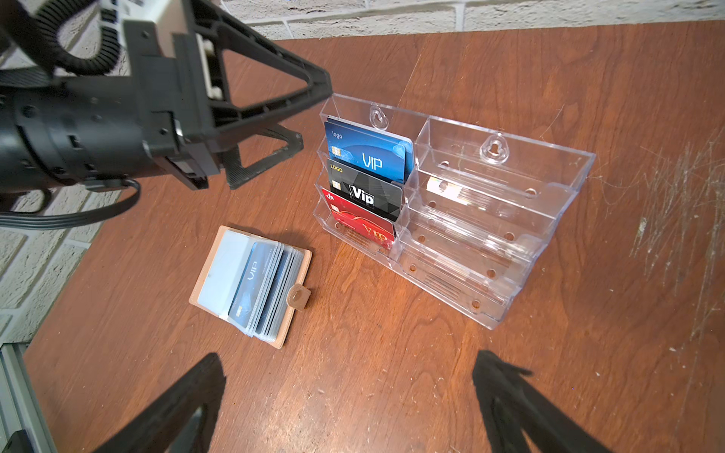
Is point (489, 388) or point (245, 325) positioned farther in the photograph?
point (245, 325)

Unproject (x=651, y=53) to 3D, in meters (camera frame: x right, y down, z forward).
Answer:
(0.279, -0.146, 0.235)

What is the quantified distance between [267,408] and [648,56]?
0.489m

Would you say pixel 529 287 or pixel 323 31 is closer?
pixel 529 287

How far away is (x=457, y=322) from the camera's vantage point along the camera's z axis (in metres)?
0.225

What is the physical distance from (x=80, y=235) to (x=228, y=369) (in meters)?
0.536

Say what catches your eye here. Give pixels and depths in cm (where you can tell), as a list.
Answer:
- table (392,352): 23.8 cm
- clear rack (491,220)

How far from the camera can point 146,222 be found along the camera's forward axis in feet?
1.570

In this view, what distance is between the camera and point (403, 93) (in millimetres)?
330

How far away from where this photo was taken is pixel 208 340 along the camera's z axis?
1.074 feet

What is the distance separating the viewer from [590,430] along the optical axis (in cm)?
17.5

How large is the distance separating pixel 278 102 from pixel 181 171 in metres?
0.071

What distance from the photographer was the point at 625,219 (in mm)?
203

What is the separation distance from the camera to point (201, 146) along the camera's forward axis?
0.130m

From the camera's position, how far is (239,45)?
14.0 cm

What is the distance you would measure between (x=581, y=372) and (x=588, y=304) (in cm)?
4.7

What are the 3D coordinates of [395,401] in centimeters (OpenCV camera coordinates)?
(4.0, 14.8, 22.5)

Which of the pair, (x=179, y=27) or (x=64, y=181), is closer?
(x=179, y=27)
